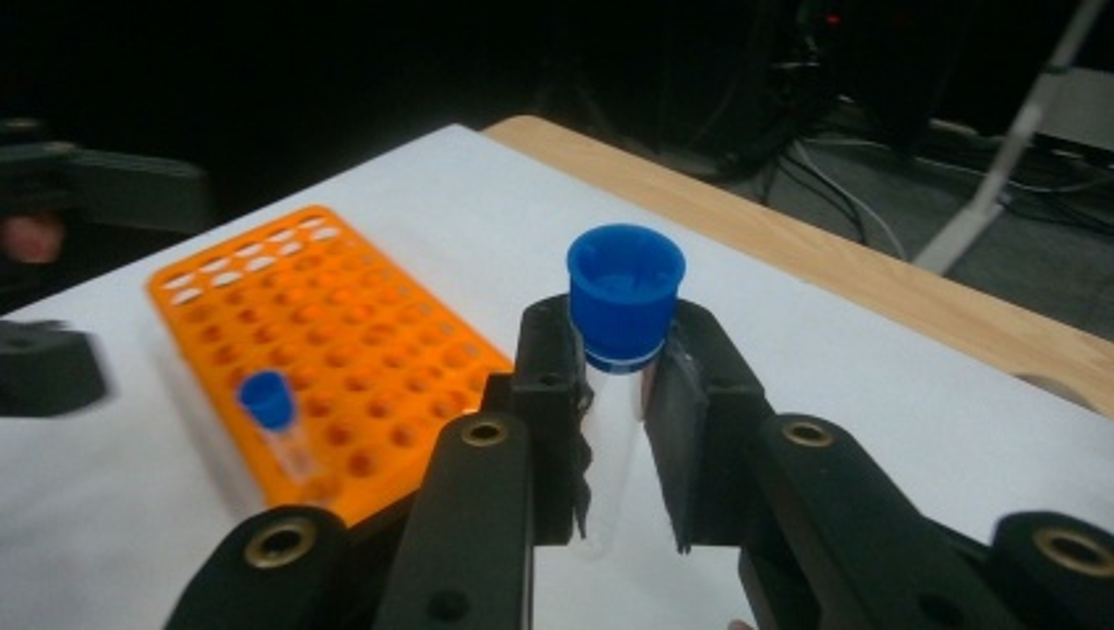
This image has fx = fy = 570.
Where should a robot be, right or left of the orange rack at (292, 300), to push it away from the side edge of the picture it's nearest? left
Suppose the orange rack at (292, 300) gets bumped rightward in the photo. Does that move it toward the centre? yes
